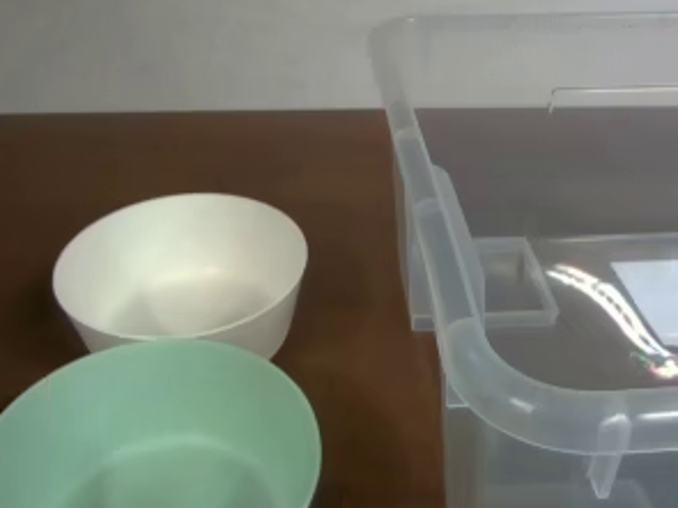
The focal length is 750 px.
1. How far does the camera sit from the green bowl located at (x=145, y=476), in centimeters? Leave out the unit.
30.6
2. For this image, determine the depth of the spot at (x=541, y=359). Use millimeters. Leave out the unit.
360
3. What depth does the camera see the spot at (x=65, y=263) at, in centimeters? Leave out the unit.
35.3
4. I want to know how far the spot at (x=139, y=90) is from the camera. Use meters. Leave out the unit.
0.624
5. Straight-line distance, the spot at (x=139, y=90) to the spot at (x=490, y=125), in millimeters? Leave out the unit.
343
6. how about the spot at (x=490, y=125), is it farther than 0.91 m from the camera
nope
